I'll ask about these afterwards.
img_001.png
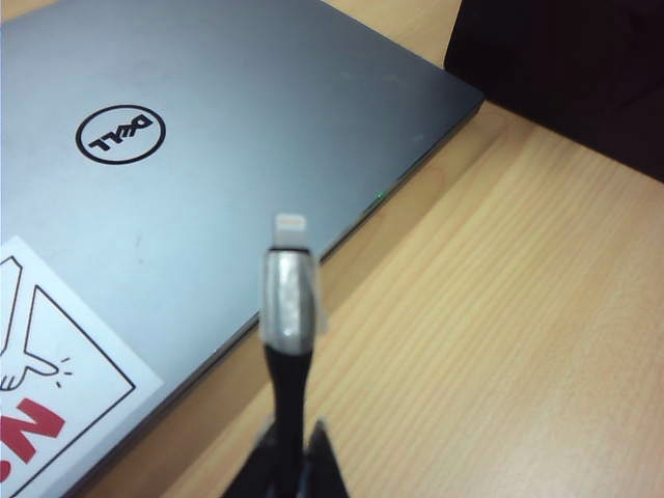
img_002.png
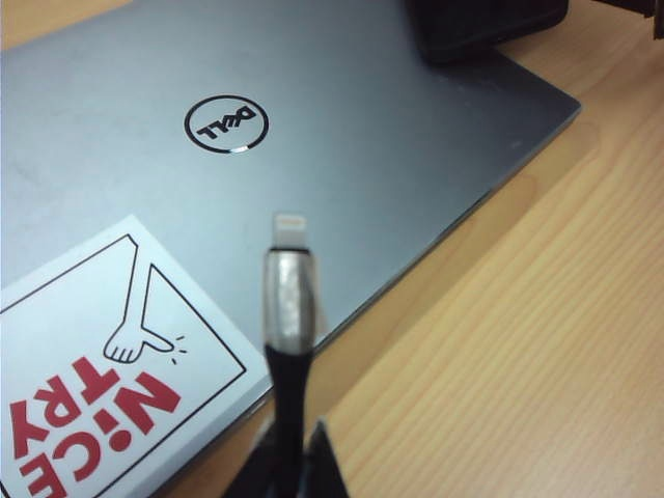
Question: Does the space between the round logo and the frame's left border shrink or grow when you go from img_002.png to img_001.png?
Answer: shrink

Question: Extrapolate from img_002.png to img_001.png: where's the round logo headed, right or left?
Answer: left

